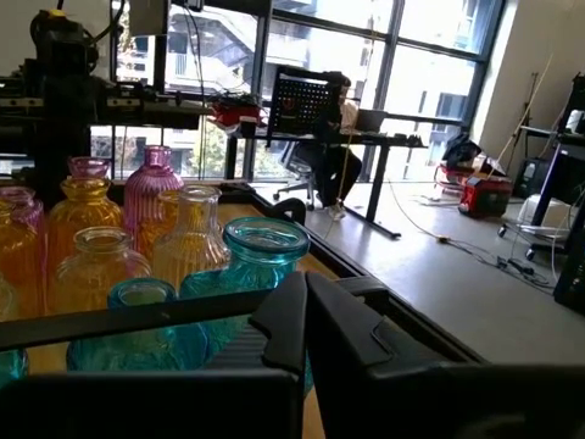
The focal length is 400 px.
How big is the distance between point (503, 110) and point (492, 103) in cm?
18.7

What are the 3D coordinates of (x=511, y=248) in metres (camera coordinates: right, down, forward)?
(1.870, 0.247, 3.500)

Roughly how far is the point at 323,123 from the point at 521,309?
5.505 feet

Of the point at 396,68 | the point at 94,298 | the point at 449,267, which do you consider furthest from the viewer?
the point at 396,68

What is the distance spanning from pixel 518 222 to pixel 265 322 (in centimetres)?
431.5

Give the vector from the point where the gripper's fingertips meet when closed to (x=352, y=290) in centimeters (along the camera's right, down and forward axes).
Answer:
(1.9, 0.9, 4.5)

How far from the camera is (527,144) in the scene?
5.095 meters

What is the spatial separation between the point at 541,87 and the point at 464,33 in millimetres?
1213

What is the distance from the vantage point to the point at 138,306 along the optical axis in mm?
162

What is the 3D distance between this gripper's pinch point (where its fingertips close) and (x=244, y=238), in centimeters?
10.5

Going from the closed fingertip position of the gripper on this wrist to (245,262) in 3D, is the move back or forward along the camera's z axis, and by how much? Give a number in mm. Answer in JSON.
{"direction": "forward", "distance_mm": 105}

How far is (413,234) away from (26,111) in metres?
3.388

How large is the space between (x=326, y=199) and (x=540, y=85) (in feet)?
11.338

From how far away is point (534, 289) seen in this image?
2.759 m

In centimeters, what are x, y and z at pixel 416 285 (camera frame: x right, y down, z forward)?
(78.4, 42.4, 257.7)

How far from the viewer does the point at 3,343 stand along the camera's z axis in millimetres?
114

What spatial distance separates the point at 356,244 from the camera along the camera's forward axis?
3.140m

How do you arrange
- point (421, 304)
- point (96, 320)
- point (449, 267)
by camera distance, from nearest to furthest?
1. point (96, 320)
2. point (421, 304)
3. point (449, 267)

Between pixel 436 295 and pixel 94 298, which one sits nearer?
pixel 94 298

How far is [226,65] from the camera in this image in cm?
359.0

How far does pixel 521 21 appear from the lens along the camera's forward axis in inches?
187.04

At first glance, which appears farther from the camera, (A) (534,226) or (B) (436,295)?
(A) (534,226)

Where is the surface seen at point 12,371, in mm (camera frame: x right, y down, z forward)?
(-119, 65, 160)

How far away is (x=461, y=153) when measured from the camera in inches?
199.04

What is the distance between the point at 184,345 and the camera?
0.182 meters

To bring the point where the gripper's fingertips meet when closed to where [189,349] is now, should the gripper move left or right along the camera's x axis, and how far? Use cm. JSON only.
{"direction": "left", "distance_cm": 5.3}

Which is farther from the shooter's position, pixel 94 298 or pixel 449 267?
pixel 449 267
